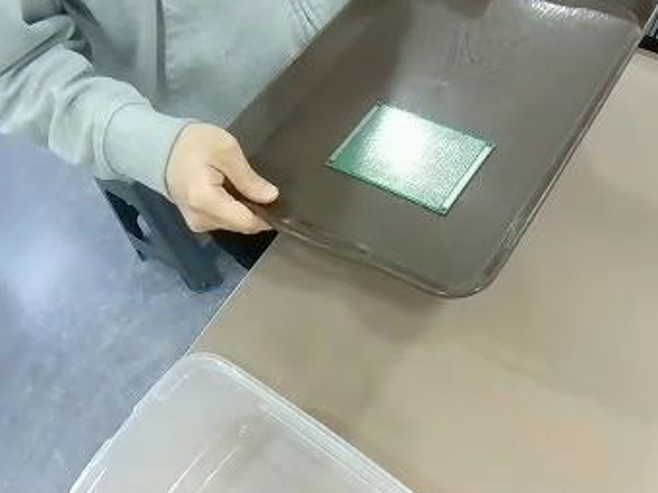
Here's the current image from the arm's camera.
<question>Depth of the spot at (616, 147) from the viewer? (Unit: centimetres) Round it.</question>
<answer>73 centimeters</answer>
<question>Between the spot at (492, 397) and the spot at (258, 283), what's the distance? (Unit: centimetres) Round it.</question>
<answer>28 centimeters</answer>
<question>What is the distance between the camera and the spot at (492, 397)? (Unit: centimetres) Round it.</question>
<answer>61 centimeters</answer>
<question>How distant is the spot at (628, 2) from the spot at (33, 198)? (Unit: centimetres) Round it.</question>
<answer>208 centimeters</answer>
<question>Range to the spot at (258, 283)? (Unit: centimetres) Round it.</question>
<answer>74 centimeters</answer>
<question>Can you estimate how far the spot at (22, 163) is from the spot at (616, 147)? (Unit: centimetres) Round it.</question>
<answer>218 centimeters</answer>
